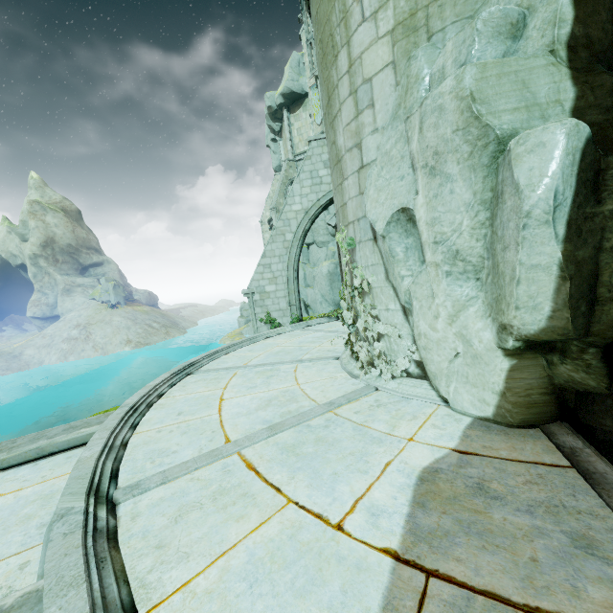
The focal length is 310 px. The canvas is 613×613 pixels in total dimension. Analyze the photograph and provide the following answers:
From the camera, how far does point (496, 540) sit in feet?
6.95

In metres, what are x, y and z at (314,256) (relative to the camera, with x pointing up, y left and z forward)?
(5.45, -0.88, 33.22)

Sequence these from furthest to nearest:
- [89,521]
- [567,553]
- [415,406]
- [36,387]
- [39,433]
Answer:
[36,387], [39,433], [415,406], [89,521], [567,553]

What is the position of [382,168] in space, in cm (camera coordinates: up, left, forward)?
(203, -112, 449)

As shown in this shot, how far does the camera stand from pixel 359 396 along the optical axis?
479 cm

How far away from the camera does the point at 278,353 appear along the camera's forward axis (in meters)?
8.42

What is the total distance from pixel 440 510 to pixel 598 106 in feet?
12.2

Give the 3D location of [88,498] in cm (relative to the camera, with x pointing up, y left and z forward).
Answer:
(-185, 210, 296)

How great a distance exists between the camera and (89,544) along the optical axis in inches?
94.6

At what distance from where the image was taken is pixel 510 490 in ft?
8.33

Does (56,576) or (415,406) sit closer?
(56,576)

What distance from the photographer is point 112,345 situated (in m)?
44.7

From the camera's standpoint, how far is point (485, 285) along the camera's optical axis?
3305 millimetres

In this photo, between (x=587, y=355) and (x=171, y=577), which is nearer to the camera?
(x=171, y=577)

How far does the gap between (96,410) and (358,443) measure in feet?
133

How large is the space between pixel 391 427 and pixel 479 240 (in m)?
2.38

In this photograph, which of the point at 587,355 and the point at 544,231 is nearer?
the point at 544,231

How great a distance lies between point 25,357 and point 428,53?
55232 mm

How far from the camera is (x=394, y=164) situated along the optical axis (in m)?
4.22

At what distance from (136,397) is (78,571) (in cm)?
398

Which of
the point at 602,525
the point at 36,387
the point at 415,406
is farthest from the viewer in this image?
the point at 36,387

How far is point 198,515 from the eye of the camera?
274 centimetres

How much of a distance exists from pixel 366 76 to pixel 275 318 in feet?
33.3
